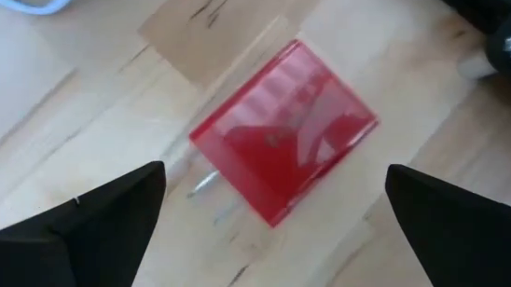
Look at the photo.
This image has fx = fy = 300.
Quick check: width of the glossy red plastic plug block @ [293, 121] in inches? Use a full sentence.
Edge to edge, the glossy red plastic plug block @ [293, 121] spans 2.2 inches.
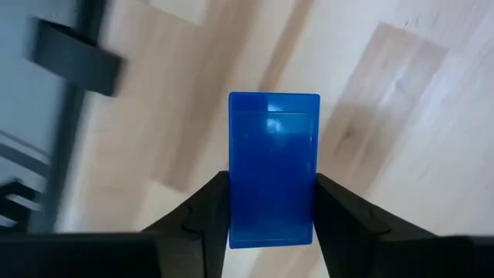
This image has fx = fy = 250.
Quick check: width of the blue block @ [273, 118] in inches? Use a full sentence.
Edge to edge, the blue block @ [273, 118] spans 1.3 inches.
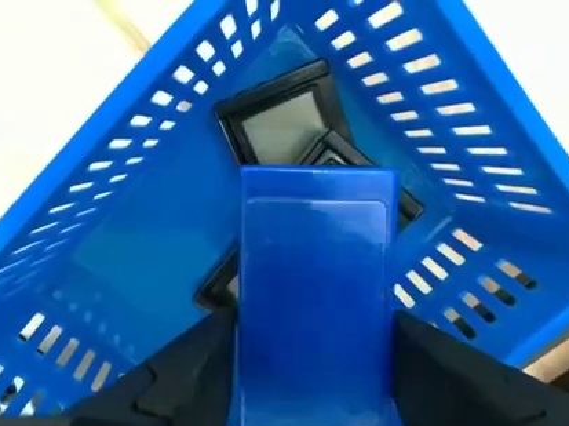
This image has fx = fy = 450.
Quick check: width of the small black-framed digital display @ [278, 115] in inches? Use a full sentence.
Edge to edge, the small black-framed digital display @ [278, 115] spans 1.0 inches.
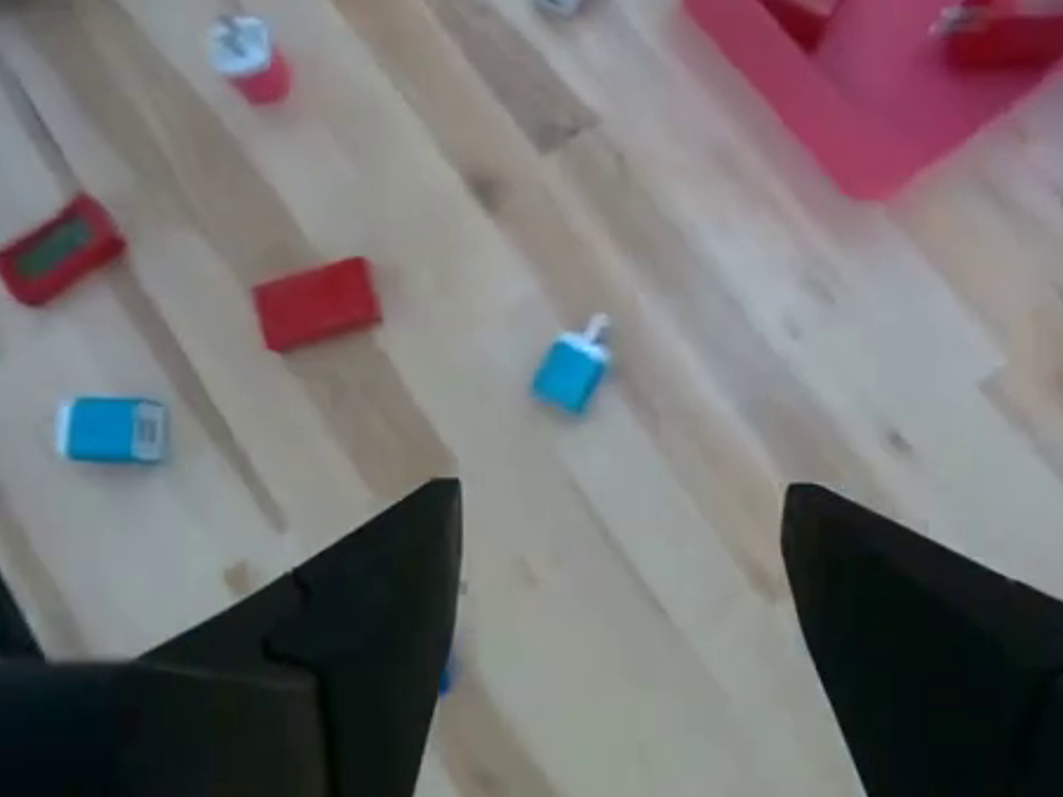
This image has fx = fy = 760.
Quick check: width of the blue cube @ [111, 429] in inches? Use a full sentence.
Edge to edge, the blue cube @ [111, 429] spans 1.2 inches.
